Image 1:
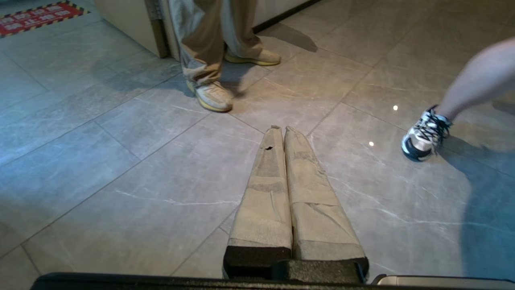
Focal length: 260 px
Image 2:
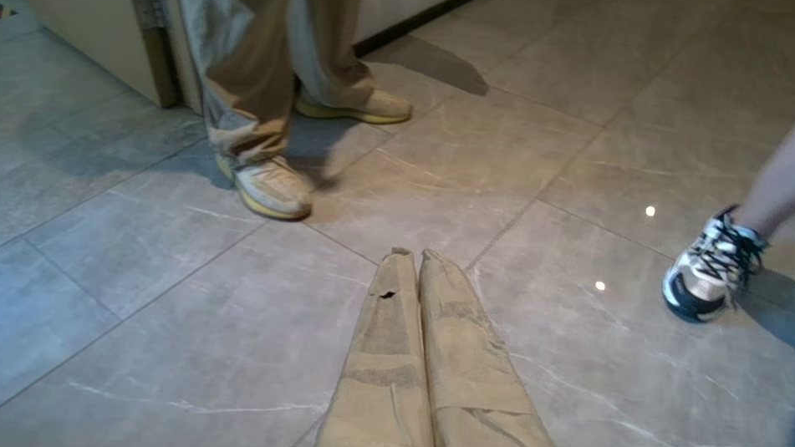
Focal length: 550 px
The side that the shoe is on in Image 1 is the right.
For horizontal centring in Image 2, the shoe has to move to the left.
